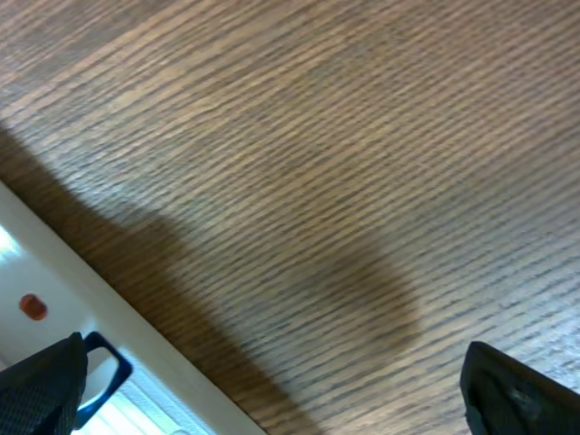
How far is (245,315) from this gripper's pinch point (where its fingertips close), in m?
0.024

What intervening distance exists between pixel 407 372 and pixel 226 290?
58 millimetres

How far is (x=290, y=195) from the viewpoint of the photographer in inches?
4.45

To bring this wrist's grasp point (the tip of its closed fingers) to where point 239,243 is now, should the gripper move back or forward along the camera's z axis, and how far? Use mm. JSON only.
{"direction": "forward", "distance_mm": 20}

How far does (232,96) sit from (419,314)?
8.2cm

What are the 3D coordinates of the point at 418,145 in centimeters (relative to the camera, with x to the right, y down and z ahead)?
(3.6, -2.0, 11.0)

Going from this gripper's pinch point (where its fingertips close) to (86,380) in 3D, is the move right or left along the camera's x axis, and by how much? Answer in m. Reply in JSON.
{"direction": "left", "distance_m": 0.047}

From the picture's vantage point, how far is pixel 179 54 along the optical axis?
0.366ft

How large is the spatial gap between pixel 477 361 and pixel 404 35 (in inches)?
3.34

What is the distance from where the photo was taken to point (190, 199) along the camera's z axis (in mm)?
115

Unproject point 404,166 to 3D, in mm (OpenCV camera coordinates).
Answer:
(32, -14, 110)

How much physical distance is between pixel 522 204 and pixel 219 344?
9.5cm

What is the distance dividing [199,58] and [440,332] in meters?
0.104

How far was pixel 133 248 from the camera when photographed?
0.117 m

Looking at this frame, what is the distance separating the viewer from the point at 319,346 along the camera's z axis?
116mm

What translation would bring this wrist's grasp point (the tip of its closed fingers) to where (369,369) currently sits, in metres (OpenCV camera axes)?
(0.027, 0.010, 0.021)

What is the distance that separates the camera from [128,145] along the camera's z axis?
0.376ft

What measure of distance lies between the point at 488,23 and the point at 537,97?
0.077 ft

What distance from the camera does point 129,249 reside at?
0.117 metres

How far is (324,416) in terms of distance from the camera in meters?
0.117

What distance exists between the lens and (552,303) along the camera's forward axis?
0.364 feet

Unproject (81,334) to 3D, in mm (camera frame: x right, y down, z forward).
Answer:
(-55, 31, 101)
